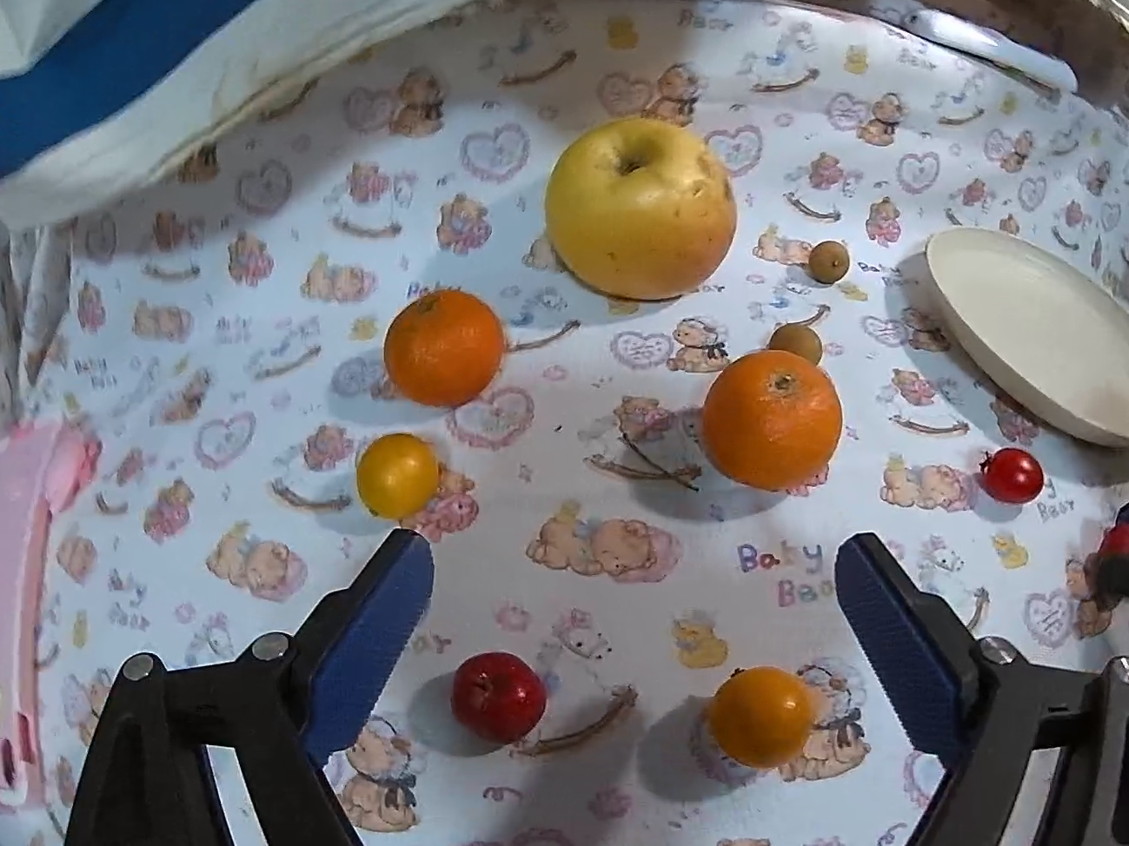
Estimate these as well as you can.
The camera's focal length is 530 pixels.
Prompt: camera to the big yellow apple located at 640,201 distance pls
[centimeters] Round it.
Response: Looks like 21cm.

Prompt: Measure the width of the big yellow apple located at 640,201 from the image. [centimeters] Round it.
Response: Close to 9cm.

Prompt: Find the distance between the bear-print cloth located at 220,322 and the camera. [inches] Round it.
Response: I'd estimate 10in.

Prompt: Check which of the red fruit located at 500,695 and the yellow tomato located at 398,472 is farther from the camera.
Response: The yellow tomato sits farther back.

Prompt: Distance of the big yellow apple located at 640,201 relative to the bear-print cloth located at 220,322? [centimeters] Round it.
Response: Somewhere around 26cm.

